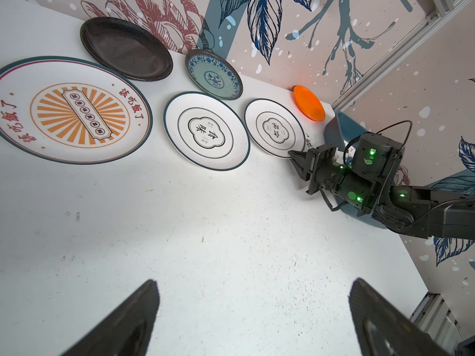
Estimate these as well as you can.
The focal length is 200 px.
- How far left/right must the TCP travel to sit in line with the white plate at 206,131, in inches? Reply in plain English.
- The side offset from the fingertips to the white plate at 206,131 works out to 3.7 inches left.
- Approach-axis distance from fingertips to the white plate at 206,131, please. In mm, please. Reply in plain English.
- The fingertips would draw even with the white plate at 206,131 after a forward move of 348 millimeters.
